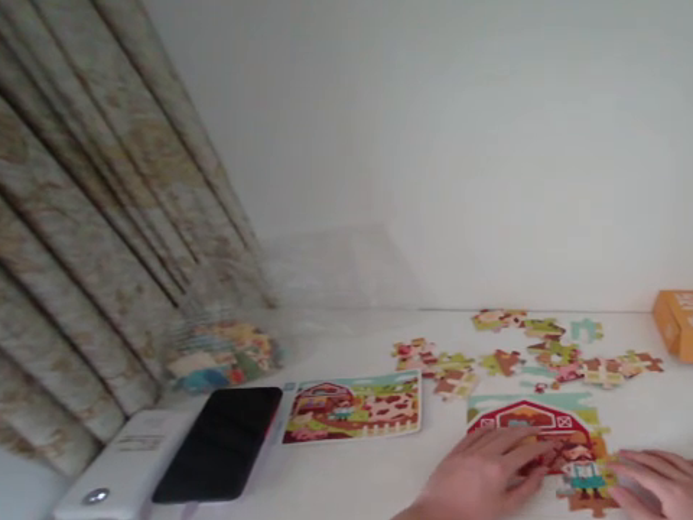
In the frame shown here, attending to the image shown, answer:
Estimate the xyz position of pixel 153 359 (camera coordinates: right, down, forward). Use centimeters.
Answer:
(-21.8, 16.4, 63.4)

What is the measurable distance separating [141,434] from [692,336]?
68.0 centimetres

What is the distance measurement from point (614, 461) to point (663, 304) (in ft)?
1.07

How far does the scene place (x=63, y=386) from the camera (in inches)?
20.22

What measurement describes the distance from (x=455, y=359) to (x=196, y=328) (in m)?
0.33

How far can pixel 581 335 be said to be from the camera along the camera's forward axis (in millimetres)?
583

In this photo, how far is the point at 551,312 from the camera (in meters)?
0.66

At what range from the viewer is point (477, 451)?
383 mm

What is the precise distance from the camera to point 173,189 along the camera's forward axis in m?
0.65

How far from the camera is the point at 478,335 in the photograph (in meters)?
0.64

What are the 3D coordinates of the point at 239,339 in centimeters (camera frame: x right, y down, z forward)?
(-13.2, 14.1, 66.2)

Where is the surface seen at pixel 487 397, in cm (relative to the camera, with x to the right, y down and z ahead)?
(16.4, 22.2, 51.4)

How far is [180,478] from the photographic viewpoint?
58.8cm

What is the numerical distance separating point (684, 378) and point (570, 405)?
168 millimetres

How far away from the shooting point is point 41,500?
518mm

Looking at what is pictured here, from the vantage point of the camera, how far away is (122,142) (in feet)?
1.86
